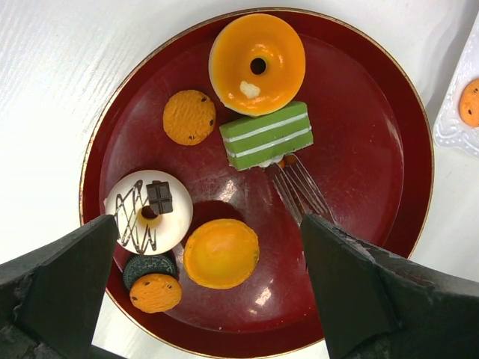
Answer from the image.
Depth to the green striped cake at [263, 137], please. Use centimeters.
24.0 centimeters
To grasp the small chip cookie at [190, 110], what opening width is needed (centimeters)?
4.0 centimeters
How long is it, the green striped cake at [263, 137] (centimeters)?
6.5 centimeters
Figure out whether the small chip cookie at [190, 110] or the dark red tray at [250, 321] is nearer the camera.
The small chip cookie
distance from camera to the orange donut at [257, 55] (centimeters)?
22.6 centimeters
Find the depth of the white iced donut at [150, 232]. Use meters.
0.246 meters
